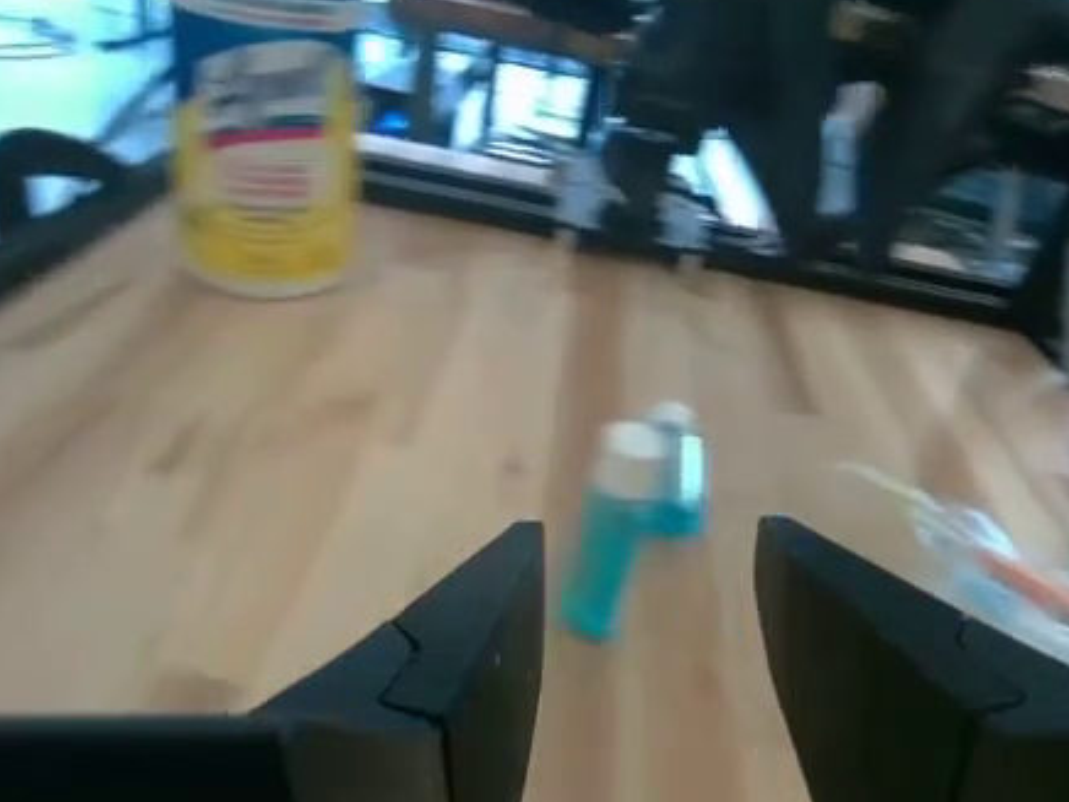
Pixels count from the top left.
What would you say the width of the small blue bottle seen at (633, 454) is?
[A] 0.045m
[B] 0.026m
-> B
Compute the depth of the small blue bottle seen at (633, 454) in camera coordinates.
[A] 0.458m
[B] 0.169m
[C] 0.278m
[D] 0.756m
-> C
